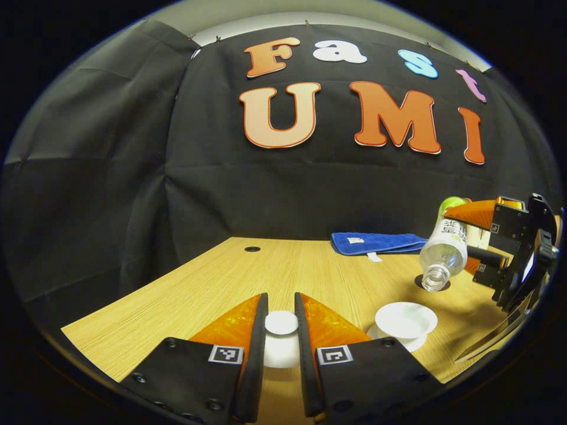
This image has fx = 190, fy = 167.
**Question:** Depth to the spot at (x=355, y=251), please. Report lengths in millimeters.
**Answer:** 578 mm.

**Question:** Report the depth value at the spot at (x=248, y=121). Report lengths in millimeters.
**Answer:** 648 mm.

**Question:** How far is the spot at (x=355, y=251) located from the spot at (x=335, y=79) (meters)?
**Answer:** 0.742 m.

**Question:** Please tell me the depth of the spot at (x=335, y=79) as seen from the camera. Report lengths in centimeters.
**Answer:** 54.9 cm.

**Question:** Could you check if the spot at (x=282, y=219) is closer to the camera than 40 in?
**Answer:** Yep.

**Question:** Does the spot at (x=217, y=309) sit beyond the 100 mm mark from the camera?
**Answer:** Yep.

